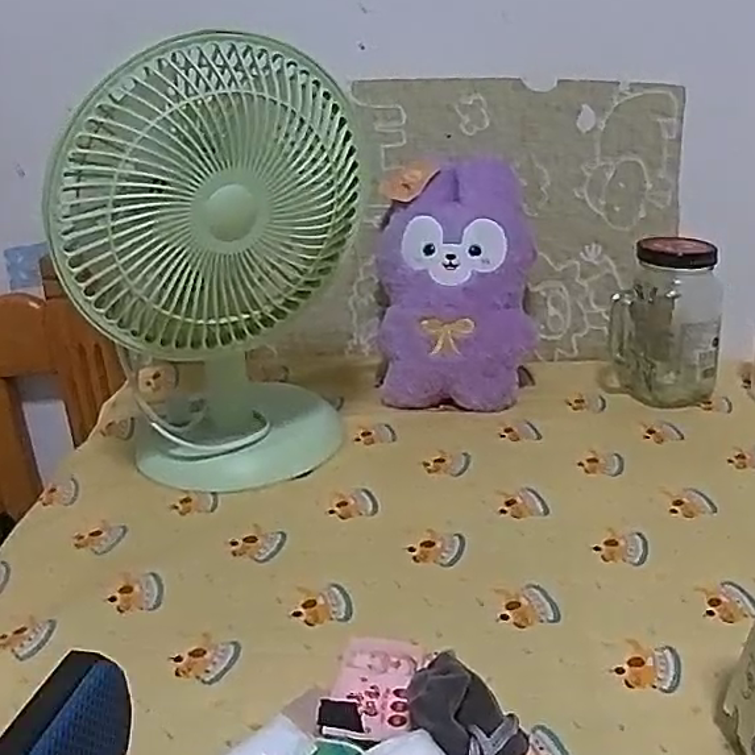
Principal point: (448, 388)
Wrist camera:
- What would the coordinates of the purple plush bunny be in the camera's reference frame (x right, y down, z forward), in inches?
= [-0.2, -6.2, 27.1]
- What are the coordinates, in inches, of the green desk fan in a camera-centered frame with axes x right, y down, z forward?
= [-6.2, -5.5, 18.1]
